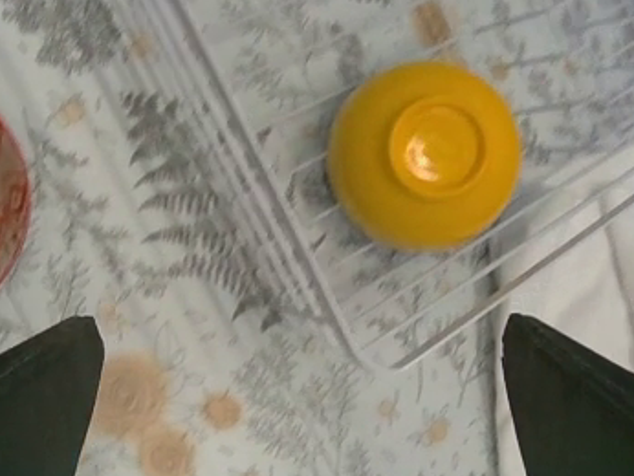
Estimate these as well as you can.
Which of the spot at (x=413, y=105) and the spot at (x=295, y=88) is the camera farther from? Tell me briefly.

Farther: the spot at (x=295, y=88)

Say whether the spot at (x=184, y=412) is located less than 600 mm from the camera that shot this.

Yes.

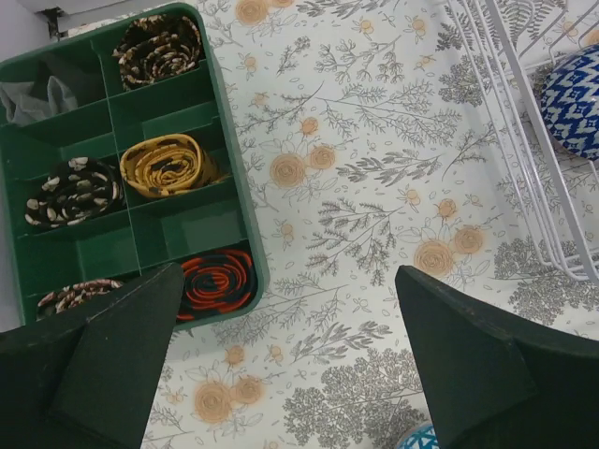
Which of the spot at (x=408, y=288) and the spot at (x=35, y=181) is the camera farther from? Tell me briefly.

Farther: the spot at (x=35, y=181)

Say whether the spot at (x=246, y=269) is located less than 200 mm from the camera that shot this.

No.

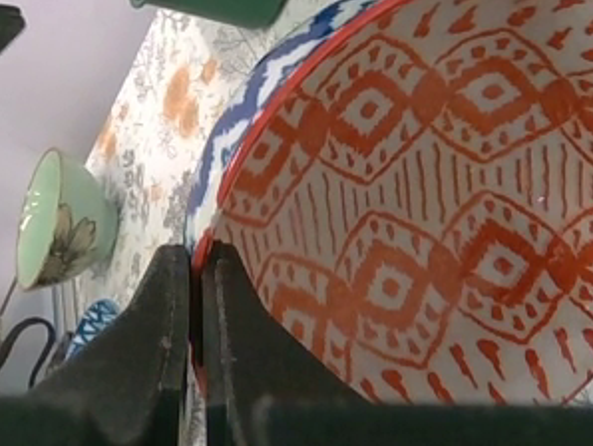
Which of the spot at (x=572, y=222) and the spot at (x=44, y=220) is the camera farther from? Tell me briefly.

Farther: the spot at (x=44, y=220)

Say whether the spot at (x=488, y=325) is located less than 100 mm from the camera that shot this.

No.

